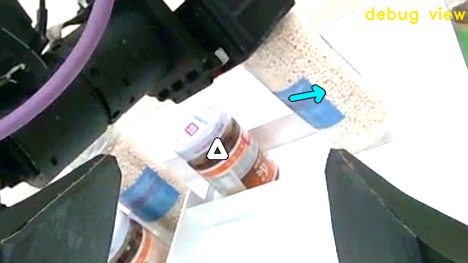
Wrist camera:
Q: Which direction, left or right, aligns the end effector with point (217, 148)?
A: Left
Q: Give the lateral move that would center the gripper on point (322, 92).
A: Right: 68 mm
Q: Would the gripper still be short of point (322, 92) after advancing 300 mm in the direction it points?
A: No
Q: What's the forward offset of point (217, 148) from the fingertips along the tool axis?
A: Approximately 179 mm
